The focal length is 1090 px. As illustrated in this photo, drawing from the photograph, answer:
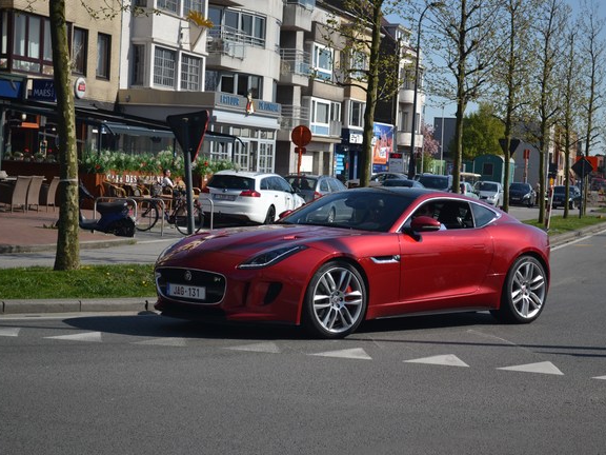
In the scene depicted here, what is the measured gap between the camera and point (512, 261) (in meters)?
11.9

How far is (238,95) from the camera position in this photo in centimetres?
5310

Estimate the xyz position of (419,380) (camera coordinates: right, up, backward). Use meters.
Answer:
(0.88, -1.16, -8.26)

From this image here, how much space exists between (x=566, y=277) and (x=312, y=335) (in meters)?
9.75

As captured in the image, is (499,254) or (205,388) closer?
(205,388)

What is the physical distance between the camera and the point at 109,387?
745 centimetres

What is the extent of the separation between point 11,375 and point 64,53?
702 cm

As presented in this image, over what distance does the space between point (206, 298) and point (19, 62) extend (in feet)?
97.5

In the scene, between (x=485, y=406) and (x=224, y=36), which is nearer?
(x=485, y=406)

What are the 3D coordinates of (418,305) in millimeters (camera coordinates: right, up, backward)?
(1141, -776, -10788)

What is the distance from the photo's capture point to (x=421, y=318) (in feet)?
40.1

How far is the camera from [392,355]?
9.43 metres

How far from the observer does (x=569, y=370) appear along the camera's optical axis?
903cm

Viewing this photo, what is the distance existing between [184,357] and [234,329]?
1828mm

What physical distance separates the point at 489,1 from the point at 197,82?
2321 centimetres

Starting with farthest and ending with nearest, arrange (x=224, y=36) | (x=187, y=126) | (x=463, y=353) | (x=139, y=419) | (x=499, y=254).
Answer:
1. (x=224, y=36)
2. (x=187, y=126)
3. (x=499, y=254)
4. (x=463, y=353)
5. (x=139, y=419)

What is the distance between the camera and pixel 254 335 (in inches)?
403

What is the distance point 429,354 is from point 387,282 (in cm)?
112

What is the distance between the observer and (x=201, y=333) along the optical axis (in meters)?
10.3

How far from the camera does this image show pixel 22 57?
123 feet

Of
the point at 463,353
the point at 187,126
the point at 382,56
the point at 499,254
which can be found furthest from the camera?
the point at 382,56

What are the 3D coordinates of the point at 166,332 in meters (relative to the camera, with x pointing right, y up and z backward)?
(-1.29, -0.99, -10.31)

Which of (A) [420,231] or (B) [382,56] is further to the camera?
(B) [382,56]
